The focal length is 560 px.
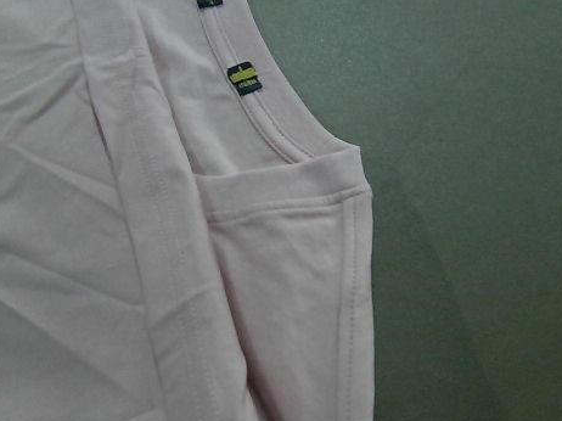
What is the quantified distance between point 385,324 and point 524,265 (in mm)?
61

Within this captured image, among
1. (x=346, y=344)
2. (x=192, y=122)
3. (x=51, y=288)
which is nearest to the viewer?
(x=346, y=344)

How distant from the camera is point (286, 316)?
222mm

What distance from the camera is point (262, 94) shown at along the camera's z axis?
0.258 m

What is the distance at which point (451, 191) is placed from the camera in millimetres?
236

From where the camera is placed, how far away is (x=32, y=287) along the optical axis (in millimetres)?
234

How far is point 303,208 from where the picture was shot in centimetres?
23.6

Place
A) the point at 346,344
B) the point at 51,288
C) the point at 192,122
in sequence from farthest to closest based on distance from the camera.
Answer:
the point at 192,122, the point at 51,288, the point at 346,344

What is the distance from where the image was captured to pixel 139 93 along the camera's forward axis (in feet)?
0.837

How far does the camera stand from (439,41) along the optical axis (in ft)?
0.859

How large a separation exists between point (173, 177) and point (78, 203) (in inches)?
1.70

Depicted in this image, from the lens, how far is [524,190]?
233 mm

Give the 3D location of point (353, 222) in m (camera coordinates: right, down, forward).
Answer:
(0.030, 0.005, 0.233)

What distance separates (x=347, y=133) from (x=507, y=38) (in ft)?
0.301

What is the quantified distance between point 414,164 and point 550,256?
2.60 inches

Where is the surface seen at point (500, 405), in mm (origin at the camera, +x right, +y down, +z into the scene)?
(81, 72, 206)

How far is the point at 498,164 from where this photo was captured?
23.8 cm

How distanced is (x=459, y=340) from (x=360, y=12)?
160mm

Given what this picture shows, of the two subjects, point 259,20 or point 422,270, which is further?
point 259,20

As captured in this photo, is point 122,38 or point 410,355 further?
point 122,38

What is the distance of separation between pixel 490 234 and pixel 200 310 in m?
0.121

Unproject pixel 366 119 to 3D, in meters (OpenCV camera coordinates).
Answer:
(0.039, -0.041, 0.251)

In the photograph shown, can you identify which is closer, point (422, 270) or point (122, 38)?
point (422, 270)
